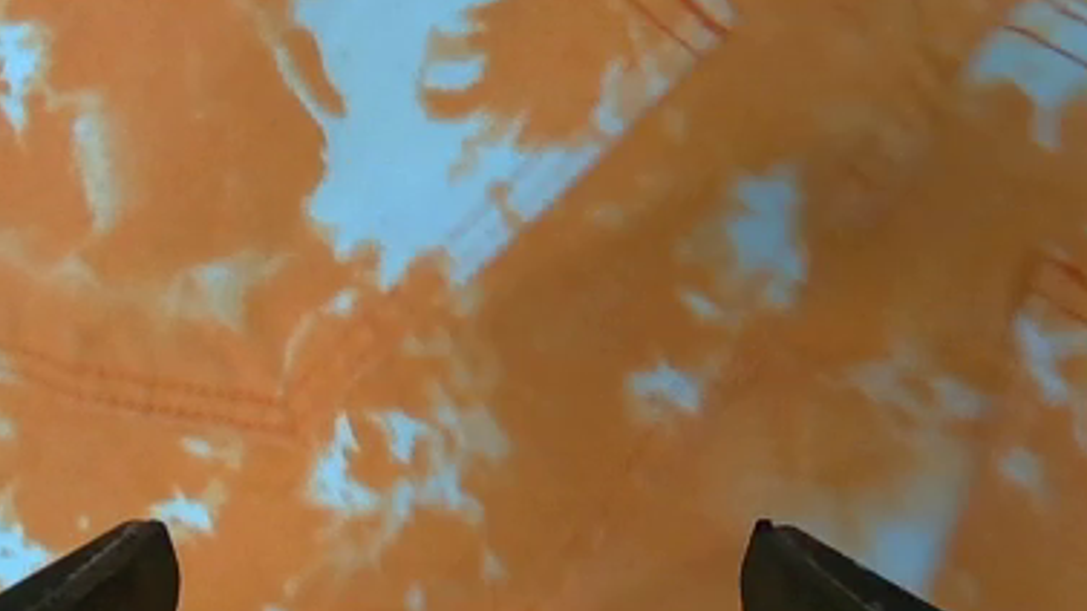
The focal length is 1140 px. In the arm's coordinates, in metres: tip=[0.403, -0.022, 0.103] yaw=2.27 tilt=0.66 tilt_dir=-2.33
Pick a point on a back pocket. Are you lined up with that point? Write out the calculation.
Back pocket: at (260, 136)
Where the gripper would land, going straight down: (494, 406)
Error right in the image ≈ -0.047 m
Error up in the image ≈ 0.054 m
Image right, in the arm's axes = (cos(yaw), sin(yaw)) = (cos(2.27), sin(2.27)) = (-0.644, 0.765)
Image up, in the arm's axes = (-sin(yaw), cos(yaw)) = (-0.765, -0.644)
Move = error right × image right + error up × image up = -0.047 × (-0.644, 0.765) + 0.054 × (-0.765, -0.644) = (-0.011, -0.071) m
New position = tip + move = (0.403, -0.022) + (-0.011, -0.071) = (0.392, -0.093) m
Length of the move = √((-0.011)² + (-0.071)²) = 0.072 m
Lined up (within 0.02 m)? 0.072 ≥ 0.02, so no
